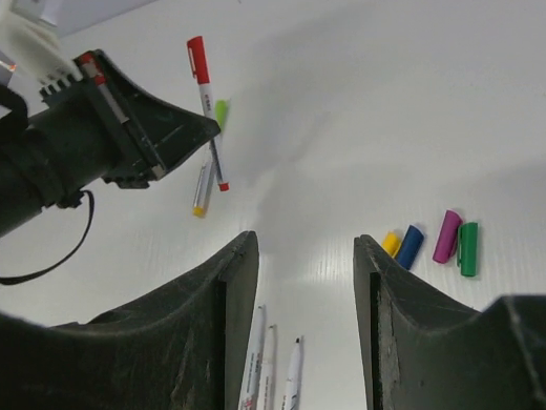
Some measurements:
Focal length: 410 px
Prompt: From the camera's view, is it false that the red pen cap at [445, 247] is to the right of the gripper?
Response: no

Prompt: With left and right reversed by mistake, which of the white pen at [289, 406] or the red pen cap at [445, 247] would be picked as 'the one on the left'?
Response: the red pen cap

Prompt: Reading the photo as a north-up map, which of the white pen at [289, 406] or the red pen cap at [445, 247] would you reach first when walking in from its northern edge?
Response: the red pen cap

